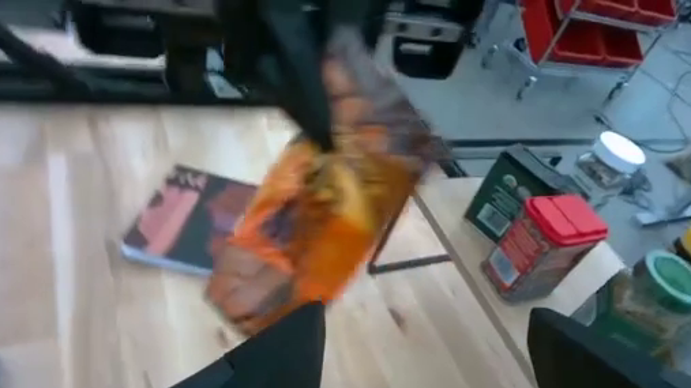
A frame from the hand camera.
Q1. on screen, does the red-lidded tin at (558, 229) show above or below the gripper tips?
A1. above

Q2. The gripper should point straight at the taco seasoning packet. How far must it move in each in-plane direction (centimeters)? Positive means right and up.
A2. [-3.2, +1.8]

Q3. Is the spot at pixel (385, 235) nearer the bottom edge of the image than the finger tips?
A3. no

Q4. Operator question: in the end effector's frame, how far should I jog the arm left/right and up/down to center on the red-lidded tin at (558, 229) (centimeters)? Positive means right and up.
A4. [+11.1, -4.4]

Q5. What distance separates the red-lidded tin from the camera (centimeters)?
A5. 31.8

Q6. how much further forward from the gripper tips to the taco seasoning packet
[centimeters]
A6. 5.7

